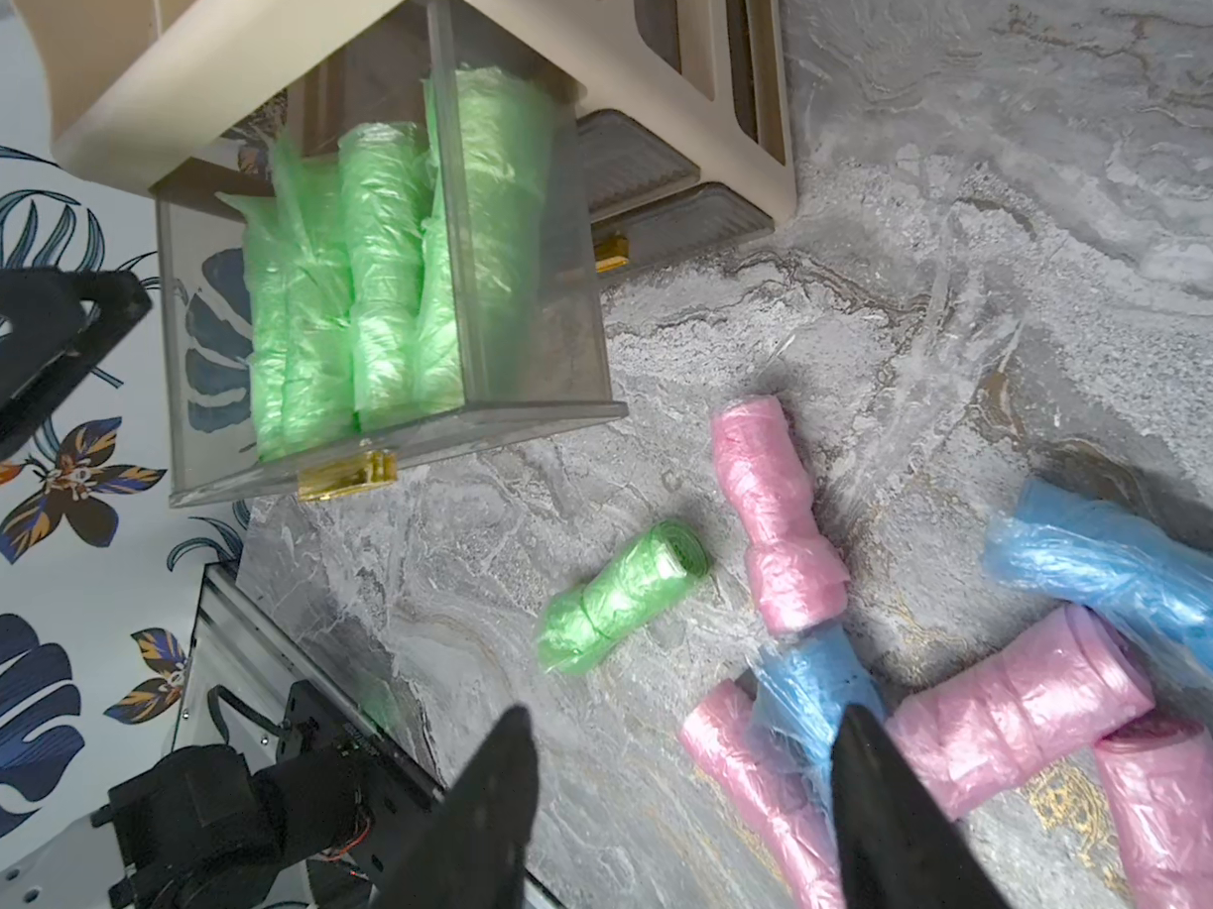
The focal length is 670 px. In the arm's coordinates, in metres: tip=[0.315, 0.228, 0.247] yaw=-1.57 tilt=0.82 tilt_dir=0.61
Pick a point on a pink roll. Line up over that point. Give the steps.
Pink roll: at (1031, 704)
Spot straight below the gripper: (972, 580)
Error right in the picture ≈ 0.024 m
Error up in the picture ≈ -0.036 m
Picture right, in the arm's axes = (cos(yaw), sin(yaw)) = (cos(-1.57), sin(-1.57)) = (0.001, -1.000)
Picture up, in the arm's axes = (-sin(yaw), cos(yaw)) = (1.000, 0.001)
Move = error right × picture right + error up × picture up = 0.024 × (0.001, -1.000) + (-0.036) × (1.000, 0.001) = (-0.036, -0.024) m
New position = tip + move = (0.315, 0.228) + (-0.036, -0.024) = (0.279, 0.204) m
Distance to move = √((-0.036)² + (-0.024)²) = 0.043 m
Lined up before moving (within 0.02 m)? 0.043 ≥ 0.02, so no
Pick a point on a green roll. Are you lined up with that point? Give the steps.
Green roll: at (655, 571)
Spot straight below the gripper: (972, 580)
Error right in the picture ≈ -0.149 m
Error up in the picture ≈ -0.003 m
Picture right, in the arm's axes = (cos(yaw), sin(yaw)) = (cos(-1.57), sin(-1.57)) = (0.001, -1.000)
Picture up, in the arm's axes = (-sin(yaw), cos(yaw)) = (1.000, 0.001)
Move = error right × picture right + error up × picture up = -0.149 × (0.001, -1.000) + (-0.003) × (1.000, 0.001) = (-0.003, 0.149) m
New position = tip + move = (0.315, 0.228) + (-0.003, 0.149) = (0.312, 0.377) m
Distance to move = √((-0.003)² + 0.149²) = 0.149 m
Lined up (within 0.02 m)? 0.149 ≥ 0.02, so no
